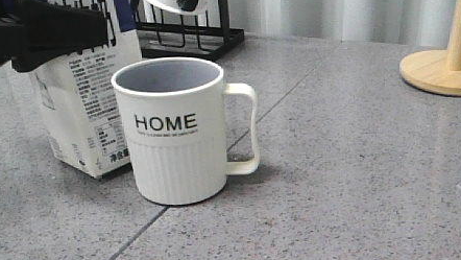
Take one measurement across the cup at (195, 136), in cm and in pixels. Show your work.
True size ≈ 11.6 cm
Edge pixels: (176, 58), (210, 197)
Size in pixels = √((210 − 176)² + (197 − 58)²) = 143 px
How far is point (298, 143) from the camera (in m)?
0.499
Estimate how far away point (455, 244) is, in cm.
36.1
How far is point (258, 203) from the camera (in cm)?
41.1
